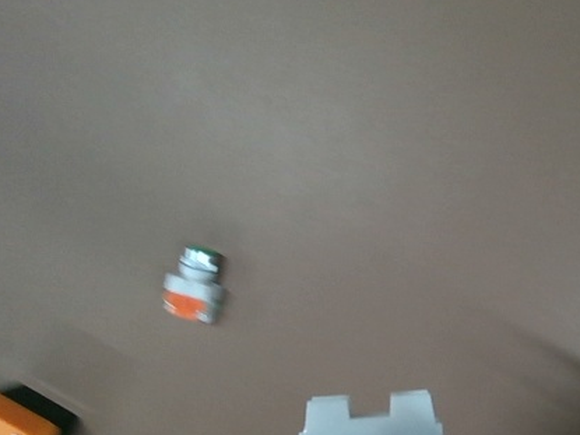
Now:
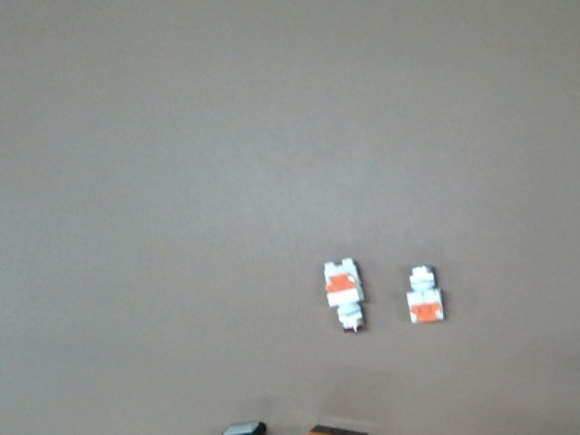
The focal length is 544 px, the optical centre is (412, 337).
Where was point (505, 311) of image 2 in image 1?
[286, 342]
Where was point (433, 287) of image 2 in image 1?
[210, 281]
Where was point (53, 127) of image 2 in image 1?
out of view
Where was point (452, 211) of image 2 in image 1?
[268, 199]
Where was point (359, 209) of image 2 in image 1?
[159, 147]
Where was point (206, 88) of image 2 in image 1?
out of view
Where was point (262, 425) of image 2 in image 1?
out of view
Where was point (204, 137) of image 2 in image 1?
out of view
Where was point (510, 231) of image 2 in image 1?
[327, 252]
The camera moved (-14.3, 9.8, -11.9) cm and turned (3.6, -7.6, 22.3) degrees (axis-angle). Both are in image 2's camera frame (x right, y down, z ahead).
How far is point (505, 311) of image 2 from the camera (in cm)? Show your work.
Match in image 1: (286, 342)
Lens distortion: small
With the camera's turn undone = (286, 342) rotated by (-3.6, 7.6, -22.3) degrees = (376, 408)
Shift in x = 376 − 505 = -129 px
Pixels from centre = 376 − 412 = -36 px
Depth = (focal length × move right − pixels from centre × move ahead) / shift = (544 × (-14.3) − (-36) × (-11.9)) / (-129) = (-7779.2 − 428.4) / (-129) = -8207.6 / (-129) = 63.6 cm
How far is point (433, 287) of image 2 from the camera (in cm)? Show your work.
Match in image 1: (210, 281)
Lens distortion: small
With the camera's turn undone = (210, 281) rotated by (-3.6, 7.6, -22.3) degrees = (288, 380)
Shift in x = 288 − 433 = -145 px
Pixels from centre = 288 − 412 = -124 px
Depth = (focal length × move right − pixels from centre × move ahead) / shift = (544 × (-14.3) − (-124) × (-11.9)) / (-145) = (-7779.2 − 1475.6) / (-145) = -9254.8 / (-145) = 63.8 cm
